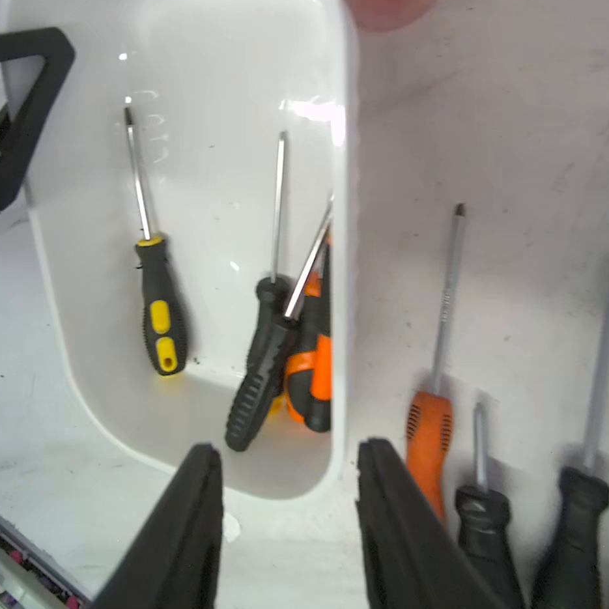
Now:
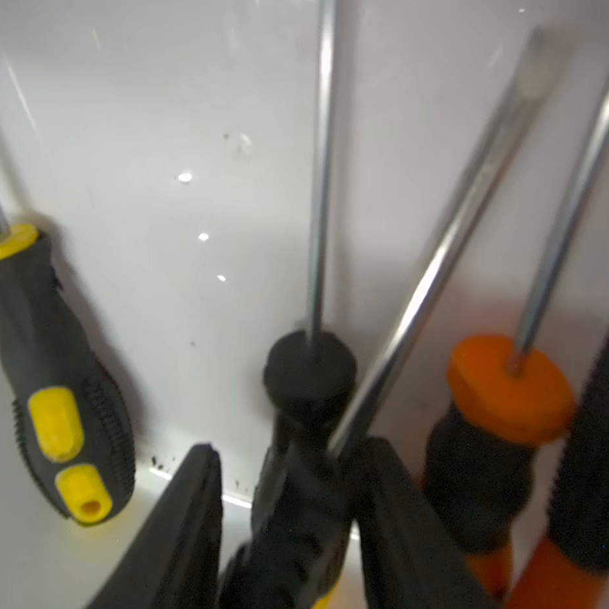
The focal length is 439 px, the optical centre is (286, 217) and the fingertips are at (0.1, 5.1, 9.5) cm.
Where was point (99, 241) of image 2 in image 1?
[183, 243]
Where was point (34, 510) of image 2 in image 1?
[143, 367]
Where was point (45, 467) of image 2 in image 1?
[153, 337]
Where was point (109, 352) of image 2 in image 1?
[181, 296]
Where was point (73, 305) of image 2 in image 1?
[170, 271]
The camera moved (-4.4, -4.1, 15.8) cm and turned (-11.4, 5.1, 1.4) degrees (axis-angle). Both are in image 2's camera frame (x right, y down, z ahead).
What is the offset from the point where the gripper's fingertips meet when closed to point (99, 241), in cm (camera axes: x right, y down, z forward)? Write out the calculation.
In image 1: (183, 243)
Lens distortion: small
With the camera's turn undone = (183, 243) rotated by (11.4, -5.1, -1.4) degrees = (139, 158)
Disparity in y = 158 − 241 = -83 px
Pixels from centre = 158 − 217 = -59 px
Depth = (focal length × move down − pixels from centre × move ahead) / disparity = (439 × (-4.1) − (-59) × 15.8) / (-83) = (-1799.9 − (-932.2)) / (-83) = -867.7 / (-83) = 10.5 cm
Right of the camera = (x − centre x) × depth / focal length = (99 − 286) × 10.5 / 439 = -4.5 cm
Down from the camera = (y − centre y) × depth / focal length = (241 − 217) × 10.5 / 439 = 0.6 cm
Offset = (right, down, depth) − fingertips = (-4.5, 0.6, 10.5) − (0.1, 5.1, 9.5) = (-4.6, -4.5, 1.0) cm
Between the fingers? no
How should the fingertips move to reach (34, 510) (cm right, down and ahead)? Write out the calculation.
In image 1: (143, 367)
Lens distortion: small
With the camera's turn undone = (143, 367) rotated by (11.4, -5.1, -1.4) degrees = (109, 282)
Disparity in y = 282 − 510 = -228 px
Pixels from centre = 282 − 217 = 65 px
Depth = (focal length × move down − pixels from centre × move ahead) / disparity = (439 × (-4.1) − 65 × 15.8) / (-228) = (-1799.9 − 1027) / (-228) = -2826.9 / (-228) = 12.4 cm
Right of the camera ≈ -7.1 cm
Down from the camera ≈ 7.7 cm
Offset = (right, down, depth) − fingertips = (-7.1, 7.7, 12.4) − (0.1, 5.1, 9.5) = (-7.2, 2.6, 2.9) cm
Between the fingers? no
